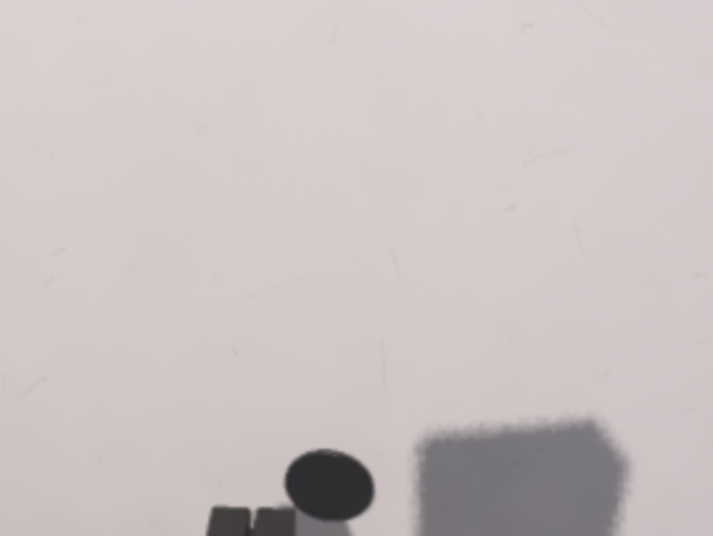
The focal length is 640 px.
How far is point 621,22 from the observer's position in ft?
0.370

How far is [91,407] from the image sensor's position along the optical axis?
162 mm

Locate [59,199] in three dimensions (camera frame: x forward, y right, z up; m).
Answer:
(0.142, -0.071, 0.016)

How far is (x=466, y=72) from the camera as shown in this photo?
0.396 feet

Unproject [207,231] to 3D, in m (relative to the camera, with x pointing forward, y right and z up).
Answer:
(0.139, -0.033, 0.008)

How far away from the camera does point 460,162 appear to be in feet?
0.417

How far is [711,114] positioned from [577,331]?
55 mm

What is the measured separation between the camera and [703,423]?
0.140 m

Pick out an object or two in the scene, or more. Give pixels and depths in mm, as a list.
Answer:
- coin (328, 484): 157 mm

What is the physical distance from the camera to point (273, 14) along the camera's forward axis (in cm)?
12.1

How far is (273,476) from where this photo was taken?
16.1 cm

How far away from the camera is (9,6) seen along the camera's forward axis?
0.415 ft
